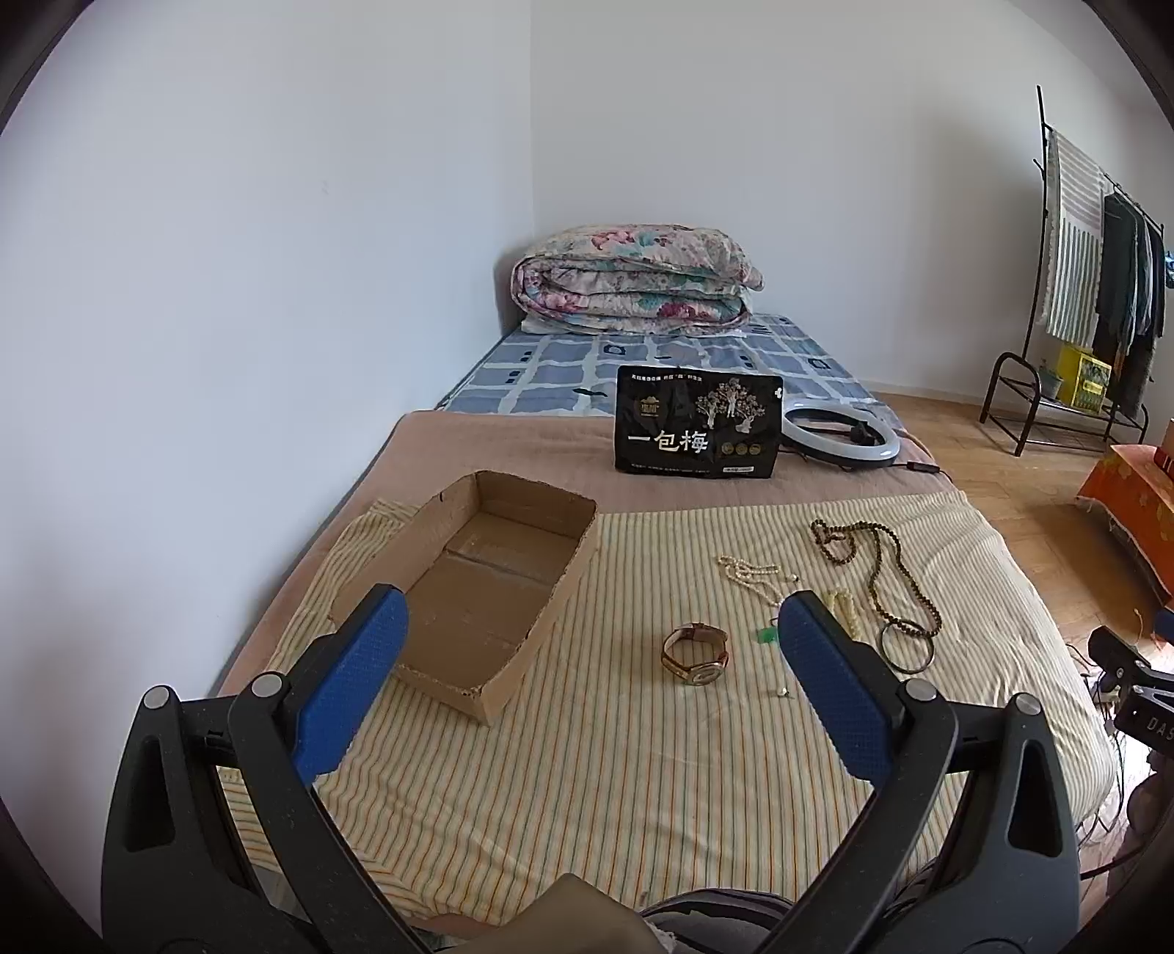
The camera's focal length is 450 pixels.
1. What's smaller in real life, the black snack bag seen at (682, 422) or the brown-strap watch?
a) the brown-strap watch
b) the black snack bag
a
2. Depth check: is the cardboard box seen at (491, 558) closer to or farther from the camera than the striped cloth seen at (613, 773) is? Choose closer or farther.
a) closer
b) farther
b
3. The striped cloth seen at (613, 773) won't move. To reach it, does the black snack bag seen at (682, 422) go up or down in the image?
a) up
b) down
b
4. For the brown-strap watch to reach the black snack bag seen at (682, 422), which depth direction relative to the camera is needed: farther or closer?
a) farther
b) closer
a
5. If you use the cardboard box seen at (491, 558) as a reference, is the black snack bag seen at (682, 422) on the left or the right in the photo?
a) left
b) right
b
